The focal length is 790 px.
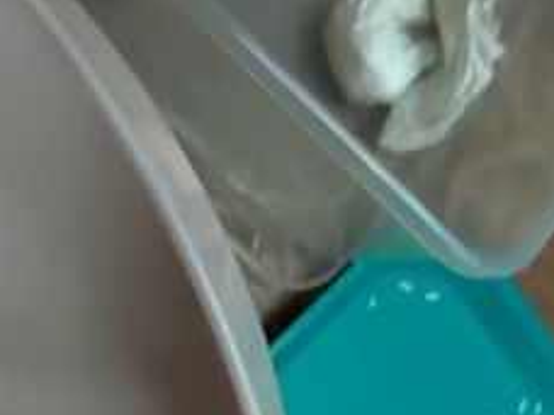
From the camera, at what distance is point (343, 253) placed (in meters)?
0.29

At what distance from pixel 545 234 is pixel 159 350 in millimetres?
138

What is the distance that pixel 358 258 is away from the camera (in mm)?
295

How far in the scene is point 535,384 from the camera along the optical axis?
32.8 cm

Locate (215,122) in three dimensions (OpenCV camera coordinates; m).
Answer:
(-0.022, -0.030, 0.287)

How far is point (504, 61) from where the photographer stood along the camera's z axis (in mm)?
321

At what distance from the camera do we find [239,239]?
0.28 m

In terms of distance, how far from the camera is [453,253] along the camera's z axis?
0.646 feet

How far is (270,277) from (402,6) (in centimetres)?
10.9

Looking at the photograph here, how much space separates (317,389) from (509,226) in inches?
4.24

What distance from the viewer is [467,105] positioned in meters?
0.29

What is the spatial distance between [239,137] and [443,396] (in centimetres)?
13.1

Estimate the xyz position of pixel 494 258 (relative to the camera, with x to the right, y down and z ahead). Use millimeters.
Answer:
(57, 13, 206)

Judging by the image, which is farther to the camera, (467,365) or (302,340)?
(467,365)

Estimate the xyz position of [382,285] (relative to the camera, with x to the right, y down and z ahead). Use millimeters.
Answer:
(41, 31, 307)

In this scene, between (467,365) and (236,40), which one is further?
(467,365)

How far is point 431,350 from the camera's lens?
31.2 cm

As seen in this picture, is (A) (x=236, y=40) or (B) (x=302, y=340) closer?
(A) (x=236, y=40)

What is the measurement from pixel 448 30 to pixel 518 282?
0.388 feet

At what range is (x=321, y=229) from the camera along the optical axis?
0.29 metres

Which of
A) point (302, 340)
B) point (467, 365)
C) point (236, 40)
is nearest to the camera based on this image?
point (236, 40)

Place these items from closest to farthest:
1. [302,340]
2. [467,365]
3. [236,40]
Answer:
1. [236,40]
2. [302,340]
3. [467,365]

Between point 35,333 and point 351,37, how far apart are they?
19.7 cm
